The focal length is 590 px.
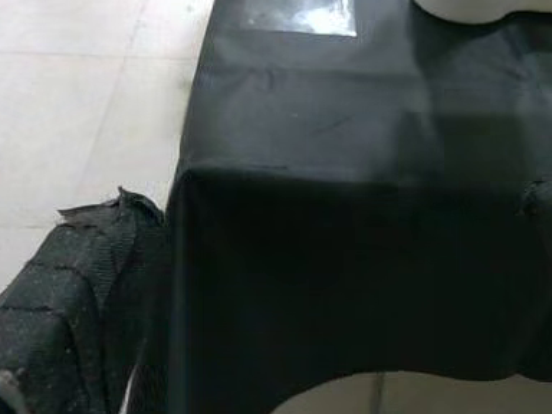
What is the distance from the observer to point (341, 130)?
0.214 m

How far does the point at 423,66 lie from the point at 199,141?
101mm

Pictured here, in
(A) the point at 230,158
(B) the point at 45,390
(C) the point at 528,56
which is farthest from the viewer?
(C) the point at 528,56

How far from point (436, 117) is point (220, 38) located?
0.099 m

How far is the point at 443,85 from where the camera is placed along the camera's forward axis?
0.756ft

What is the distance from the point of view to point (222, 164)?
0.199 m

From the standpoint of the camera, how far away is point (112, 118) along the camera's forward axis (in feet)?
3.753

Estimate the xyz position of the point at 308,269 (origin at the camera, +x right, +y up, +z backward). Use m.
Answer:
(0.012, -0.023, -0.216)

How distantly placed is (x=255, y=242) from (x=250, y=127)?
4.2 cm

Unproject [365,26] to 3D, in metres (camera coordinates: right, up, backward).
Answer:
(0.040, 0.082, -0.260)

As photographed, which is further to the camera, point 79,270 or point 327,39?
point 327,39

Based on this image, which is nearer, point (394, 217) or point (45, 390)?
point (45, 390)

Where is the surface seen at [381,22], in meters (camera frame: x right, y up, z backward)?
(0.048, 0.085, -0.263)

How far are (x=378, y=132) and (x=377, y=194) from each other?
0.028 metres

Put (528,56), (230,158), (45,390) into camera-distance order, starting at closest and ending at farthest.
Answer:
(45,390), (230,158), (528,56)

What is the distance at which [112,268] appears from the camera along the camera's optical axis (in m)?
0.080

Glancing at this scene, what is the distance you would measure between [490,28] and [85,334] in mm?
245

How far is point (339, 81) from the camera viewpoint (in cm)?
23.2

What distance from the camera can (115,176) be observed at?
1.049 m

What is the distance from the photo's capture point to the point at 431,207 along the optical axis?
19.9cm

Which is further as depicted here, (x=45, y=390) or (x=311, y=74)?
(x=311, y=74)

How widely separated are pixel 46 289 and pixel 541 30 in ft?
0.844

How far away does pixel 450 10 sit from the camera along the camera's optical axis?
0.856 ft
